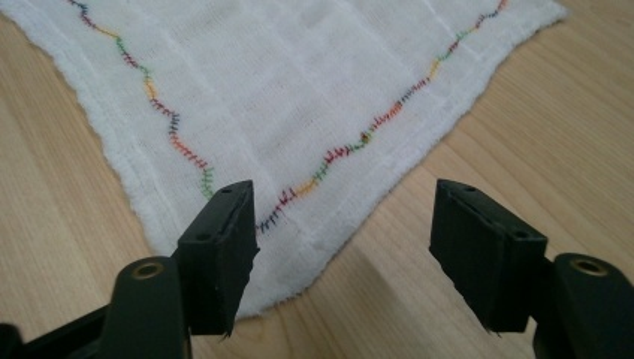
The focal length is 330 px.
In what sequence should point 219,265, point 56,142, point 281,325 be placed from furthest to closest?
point 56,142 → point 281,325 → point 219,265

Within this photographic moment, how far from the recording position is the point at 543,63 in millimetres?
195

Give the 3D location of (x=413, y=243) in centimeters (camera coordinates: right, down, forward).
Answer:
(4.0, 2.6, 13.4)

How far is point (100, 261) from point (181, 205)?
0.033m

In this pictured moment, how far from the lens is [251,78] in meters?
0.165

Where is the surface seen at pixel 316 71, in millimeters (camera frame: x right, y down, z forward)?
(0, -57, 172)

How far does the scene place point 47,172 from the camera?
130mm

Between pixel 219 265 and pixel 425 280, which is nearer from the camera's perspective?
pixel 219 265

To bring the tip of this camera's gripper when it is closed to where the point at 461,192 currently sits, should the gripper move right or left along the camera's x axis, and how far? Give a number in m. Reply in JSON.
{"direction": "right", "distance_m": 0.030}

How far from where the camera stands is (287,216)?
133mm

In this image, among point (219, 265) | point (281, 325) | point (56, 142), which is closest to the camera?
point (219, 265)

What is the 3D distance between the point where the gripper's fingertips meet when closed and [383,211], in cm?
3.4

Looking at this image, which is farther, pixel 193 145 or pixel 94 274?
pixel 193 145

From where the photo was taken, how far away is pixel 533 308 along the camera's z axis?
0.218 ft

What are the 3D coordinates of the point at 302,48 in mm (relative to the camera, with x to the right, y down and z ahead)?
(-8, -72, 179)

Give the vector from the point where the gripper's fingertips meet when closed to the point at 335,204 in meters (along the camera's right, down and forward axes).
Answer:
(-0.001, 0.004, 0.026)

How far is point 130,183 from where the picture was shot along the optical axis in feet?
0.434

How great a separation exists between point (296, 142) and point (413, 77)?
3.11 inches

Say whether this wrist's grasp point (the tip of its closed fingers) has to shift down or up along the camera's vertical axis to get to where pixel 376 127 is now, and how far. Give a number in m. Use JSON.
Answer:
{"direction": "up", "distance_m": 0.032}

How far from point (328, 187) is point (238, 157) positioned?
0.041 m

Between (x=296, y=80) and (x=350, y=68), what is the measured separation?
3.1 cm

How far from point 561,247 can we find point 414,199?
0.066 metres

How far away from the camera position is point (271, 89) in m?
0.163

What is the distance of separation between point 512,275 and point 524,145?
0.123 m

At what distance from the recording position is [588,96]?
0.186 meters

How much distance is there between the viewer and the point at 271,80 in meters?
0.166
